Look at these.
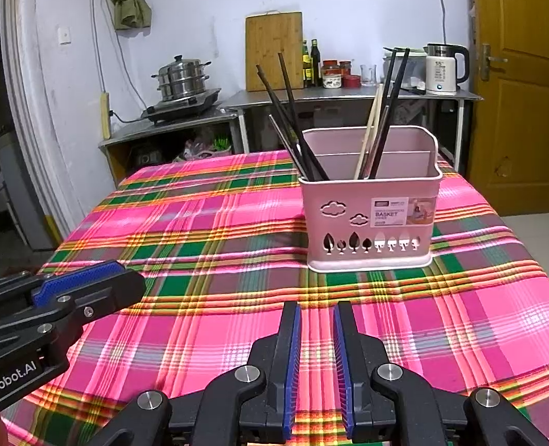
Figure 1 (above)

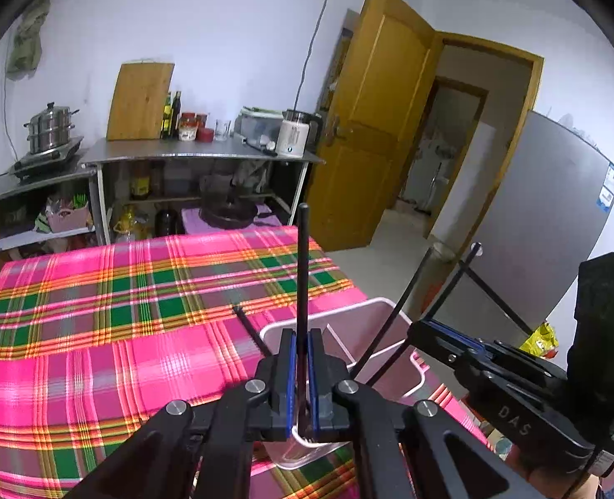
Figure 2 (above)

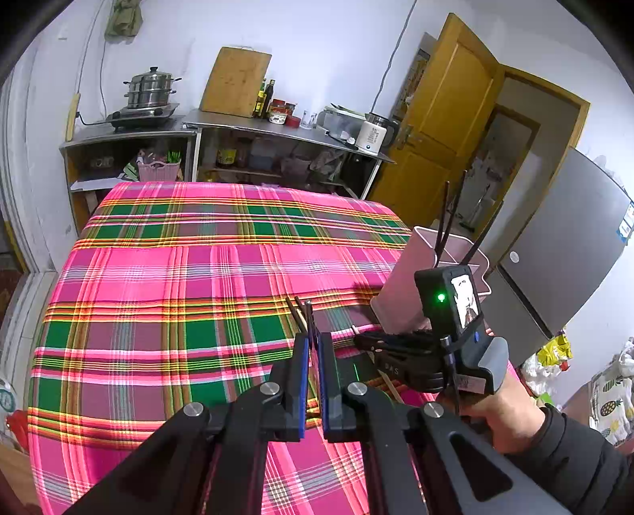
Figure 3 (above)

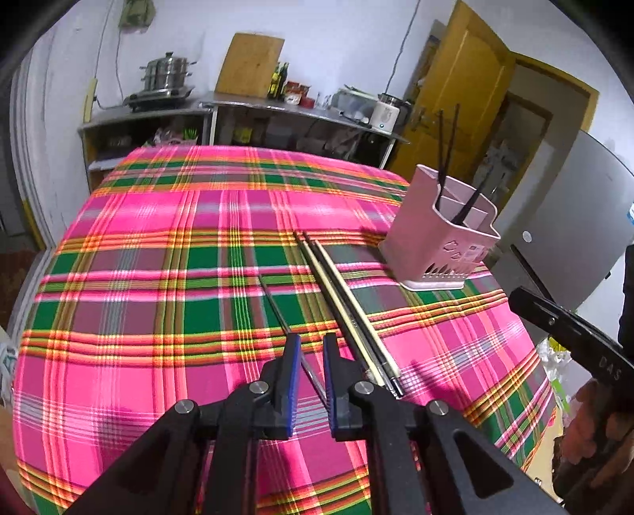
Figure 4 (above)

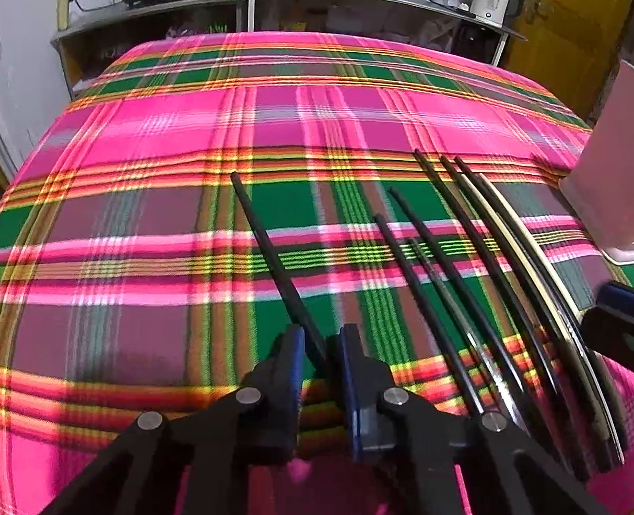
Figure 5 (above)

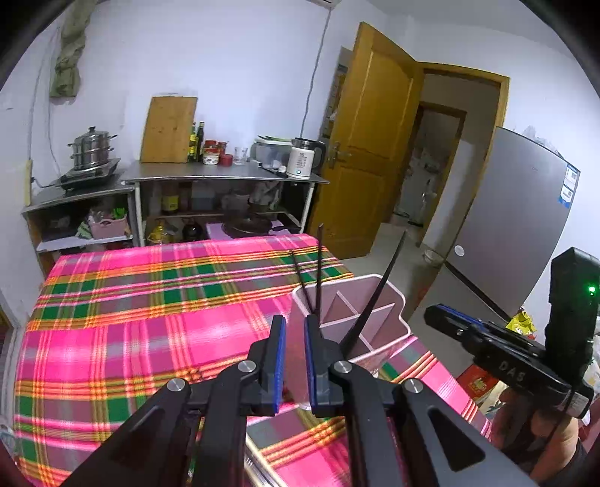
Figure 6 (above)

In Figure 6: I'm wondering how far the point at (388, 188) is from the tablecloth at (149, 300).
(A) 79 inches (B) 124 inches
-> (A)
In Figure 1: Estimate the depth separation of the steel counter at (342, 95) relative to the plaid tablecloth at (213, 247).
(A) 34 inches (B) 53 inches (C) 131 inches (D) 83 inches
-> (A)
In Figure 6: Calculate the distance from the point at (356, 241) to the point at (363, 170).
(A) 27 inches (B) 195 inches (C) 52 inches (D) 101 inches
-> (A)
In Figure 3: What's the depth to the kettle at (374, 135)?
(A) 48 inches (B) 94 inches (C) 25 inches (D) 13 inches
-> (A)
